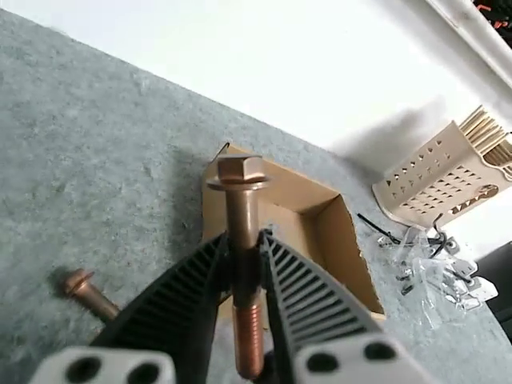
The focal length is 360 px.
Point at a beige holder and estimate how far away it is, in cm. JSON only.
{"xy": [447, 178], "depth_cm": 49.3}
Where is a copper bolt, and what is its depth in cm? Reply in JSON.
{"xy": [242, 264], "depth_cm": 11.2}
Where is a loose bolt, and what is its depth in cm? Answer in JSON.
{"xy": [90, 293], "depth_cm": 21.9}
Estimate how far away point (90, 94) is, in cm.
34.3
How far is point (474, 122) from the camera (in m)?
0.505
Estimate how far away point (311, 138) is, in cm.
56.5
